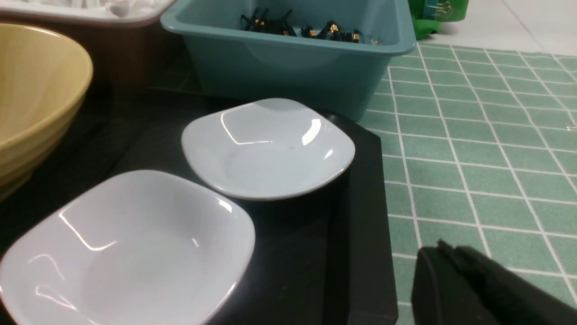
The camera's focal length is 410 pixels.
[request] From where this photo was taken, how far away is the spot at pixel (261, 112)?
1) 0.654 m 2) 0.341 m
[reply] 2
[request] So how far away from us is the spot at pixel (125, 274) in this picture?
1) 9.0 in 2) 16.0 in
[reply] 1
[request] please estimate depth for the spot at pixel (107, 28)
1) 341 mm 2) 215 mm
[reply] 1
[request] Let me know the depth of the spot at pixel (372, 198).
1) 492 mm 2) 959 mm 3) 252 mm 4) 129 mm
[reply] 3
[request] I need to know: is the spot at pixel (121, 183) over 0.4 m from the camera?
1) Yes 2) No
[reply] 2
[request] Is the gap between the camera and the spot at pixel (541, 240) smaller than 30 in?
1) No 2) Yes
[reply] 2
